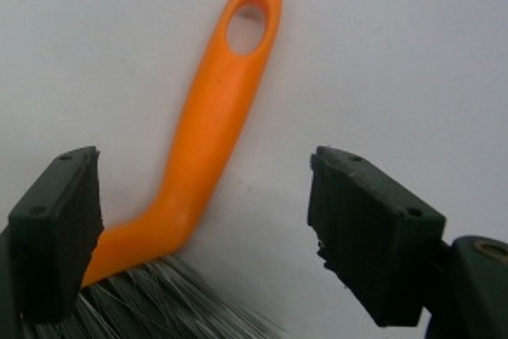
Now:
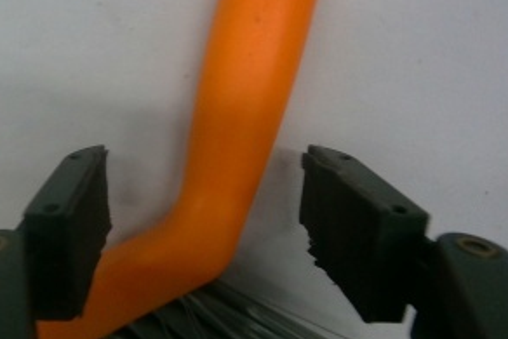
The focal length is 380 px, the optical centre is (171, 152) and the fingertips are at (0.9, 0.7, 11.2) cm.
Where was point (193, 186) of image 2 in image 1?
[168, 189]
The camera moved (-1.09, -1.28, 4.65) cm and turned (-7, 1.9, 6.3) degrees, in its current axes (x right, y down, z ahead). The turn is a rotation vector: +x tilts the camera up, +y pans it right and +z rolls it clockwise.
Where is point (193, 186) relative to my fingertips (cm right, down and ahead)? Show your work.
Match in image 1: (168, 189)
Lens distortion: small
Corrected for the turn = (168, 189) rotated by (7, -1.9, -6.3) degrees = (157, 143)
Disparity in y = 143 - 186 = -43 px
Pixels from centre = 143 - 152 = -9 px
Depth = (focal length × move down - pixels from centre × move ahead) / disparity = (380 × (-1.28) - (-9) × 4.65) / (-43) = (-486.4 - (-41.85)) / (-43) = -444.55 / (-43) = 10.3 cm
Right of the camera = (x - centre x) × depth / focal length = (193 - 171) × 10.3 / 380 = 0.6 cm
Down from the camera = (y - centre y) × depth / focal length = (186 - 152) × 10.3 / 380 = 0.9 cm
From the fingertips = (right, down, depth) - fingertips = (0.6, 0.9, 10.3) - (0.9, 0.7, 11.2) = (-0.3, 0.2, -0.9) cm
Would closing now pinch that exact spot? yes
